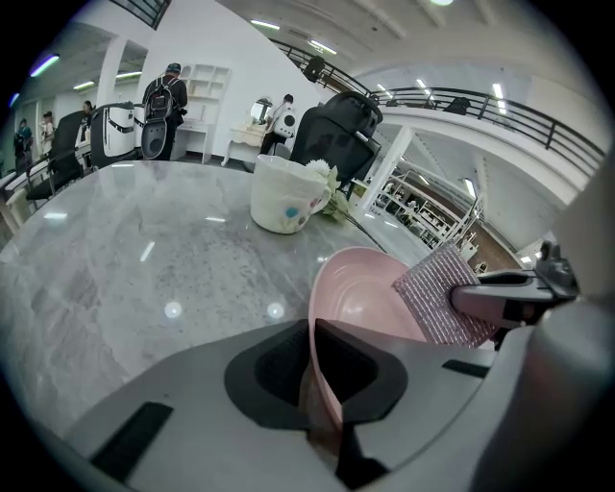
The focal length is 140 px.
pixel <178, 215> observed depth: 15 centimetres
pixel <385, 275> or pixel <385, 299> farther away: pixel <385, 275>
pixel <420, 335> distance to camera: 14 centimetres
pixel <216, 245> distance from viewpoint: 15 centimetres
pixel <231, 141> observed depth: 227 centimetres
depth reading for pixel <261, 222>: 19 centimetres
